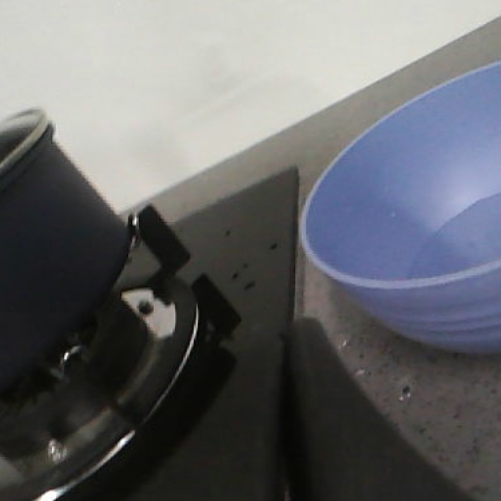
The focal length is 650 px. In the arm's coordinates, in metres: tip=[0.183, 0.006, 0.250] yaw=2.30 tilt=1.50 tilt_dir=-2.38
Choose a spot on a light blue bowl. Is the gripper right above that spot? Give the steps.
Light blue bowl: at (498, 199)
Spot straight below the gripper: below the picture
Error right in the picture ≈ 0.058 m
Error up in the picture ≈ 0.197 m
Picture right, in the arm's axes = (cos(yaw), sin(yaw)) = (cos(2.30), sin(2.30)) = (-0.666, 0.746)
Picture up, in the arm's axes = (-sin(yaw), cos(yaw)) = (-0.746, -0.666)
Move = error right · picture right + error up · picture up = 0.058 · (-0.666, 0.746) + 0.197 · (-0.746, -0.666) = (-0.186, -0.088) m
Goal = tip + move = (0.183, 0.006) + (-0.186, -0.088) = (-0.003, -0.082) m
Distance to move = √((-0.186)² + (-0.088)²) = 0.206 m
Lined up (within 0.02 m)? 0.206 ≥ 0.02, so no
